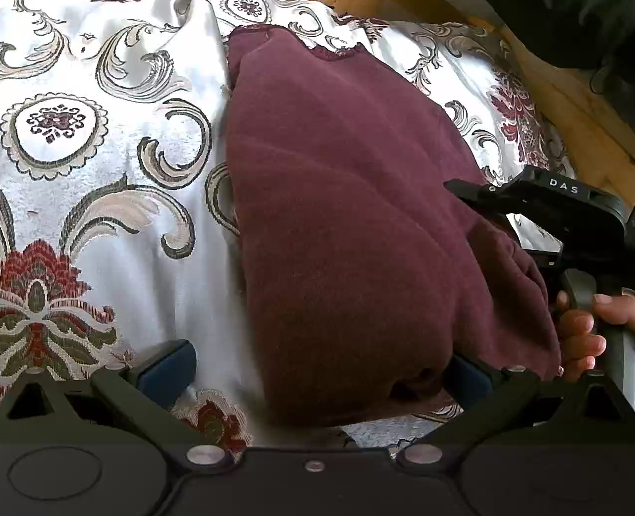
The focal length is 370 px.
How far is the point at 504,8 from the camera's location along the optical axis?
1.055 feet

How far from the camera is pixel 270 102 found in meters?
0.202

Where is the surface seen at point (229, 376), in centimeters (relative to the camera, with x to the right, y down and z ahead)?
(-3.8, 5.1, 15.1)

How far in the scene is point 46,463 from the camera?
0.151ft

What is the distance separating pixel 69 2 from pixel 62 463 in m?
0.366

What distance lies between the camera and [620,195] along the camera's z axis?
0.413 metres

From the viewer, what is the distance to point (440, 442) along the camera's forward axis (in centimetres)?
6.3

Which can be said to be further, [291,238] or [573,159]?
[573,159]

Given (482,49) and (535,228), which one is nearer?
(535,228)

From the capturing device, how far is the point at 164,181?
0.601 feet

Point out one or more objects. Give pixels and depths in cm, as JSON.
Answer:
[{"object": "patterned bedspread", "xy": [64, 126], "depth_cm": 15.8}, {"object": "maroon knit garment", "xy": [351, 225], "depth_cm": 15.8}]

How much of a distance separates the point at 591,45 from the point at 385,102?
31.0 cm

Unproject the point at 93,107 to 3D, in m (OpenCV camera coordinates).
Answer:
(-0.134, -0.091, 0.180)

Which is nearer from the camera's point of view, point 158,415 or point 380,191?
point 158,415

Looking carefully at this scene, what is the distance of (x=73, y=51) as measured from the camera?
19.4cm

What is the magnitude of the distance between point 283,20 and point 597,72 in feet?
1.485

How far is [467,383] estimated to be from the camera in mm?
113

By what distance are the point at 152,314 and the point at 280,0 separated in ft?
1.402
